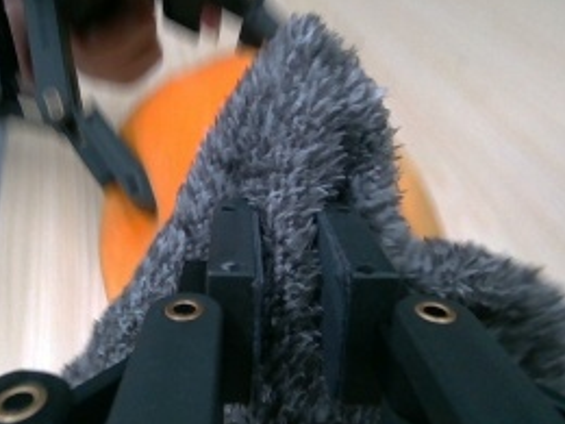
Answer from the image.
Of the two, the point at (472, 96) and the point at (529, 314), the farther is the point at (472, 96).
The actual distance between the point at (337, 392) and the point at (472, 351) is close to 25mm.
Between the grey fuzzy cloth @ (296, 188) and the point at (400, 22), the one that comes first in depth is the grey fuzzy cloth @ (296, 188).
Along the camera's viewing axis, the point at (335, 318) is 80mm out.
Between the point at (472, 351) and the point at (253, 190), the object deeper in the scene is the point at (253, 190).
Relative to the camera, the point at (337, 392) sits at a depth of 79mm.
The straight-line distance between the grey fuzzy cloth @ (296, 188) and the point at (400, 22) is 384mm.
